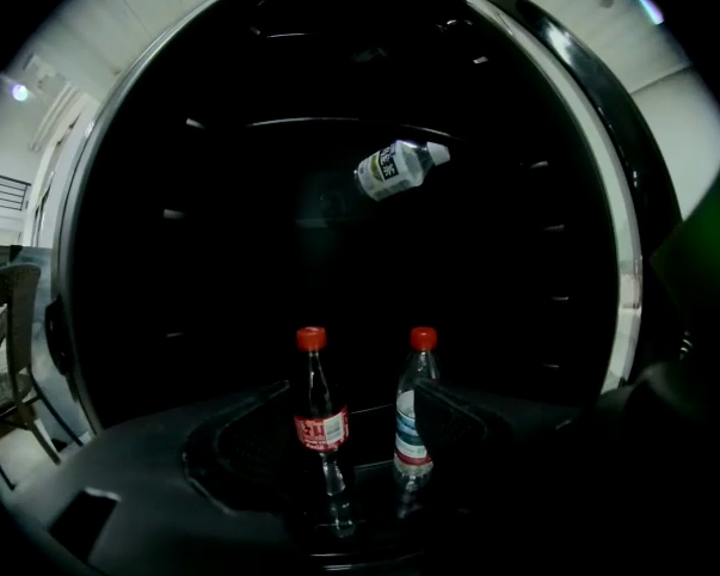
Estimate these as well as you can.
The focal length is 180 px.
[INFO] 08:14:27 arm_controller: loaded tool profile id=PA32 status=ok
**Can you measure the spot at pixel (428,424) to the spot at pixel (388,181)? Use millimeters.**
approx. 249 mm

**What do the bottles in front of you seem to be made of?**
Clear plastic

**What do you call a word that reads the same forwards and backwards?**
It is called a palindrome.

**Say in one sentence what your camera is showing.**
Two red-capped bottles stand in front of a gripper while another bottle with a white cap lies tilted in a dark, round-looking opening behind them.

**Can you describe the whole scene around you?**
The middle of the view is a very dark space framed by a pale curved rim, with three labelled bottles in it. Dark gripper parts reach in from the bottom. Around the edges there is a brighter room, with a dark chair on the left and pale walls.

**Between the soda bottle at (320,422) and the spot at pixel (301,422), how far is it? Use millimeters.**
approx. 20 mm

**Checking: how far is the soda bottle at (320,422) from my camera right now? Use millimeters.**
approx. 146 mm

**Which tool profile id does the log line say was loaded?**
PA32

